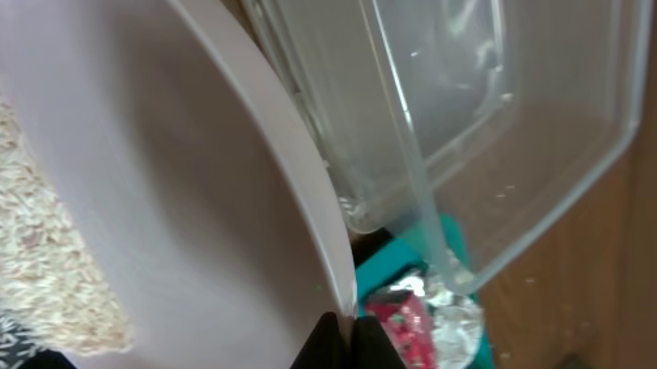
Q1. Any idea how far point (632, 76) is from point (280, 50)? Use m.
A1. 0.221 m

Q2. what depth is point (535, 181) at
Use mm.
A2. 283 mm

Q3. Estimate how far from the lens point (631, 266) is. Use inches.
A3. 25.5 in

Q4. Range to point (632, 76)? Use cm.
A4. 25.7 cm

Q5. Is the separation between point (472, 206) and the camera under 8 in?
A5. no

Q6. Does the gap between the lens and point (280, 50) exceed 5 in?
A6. yes

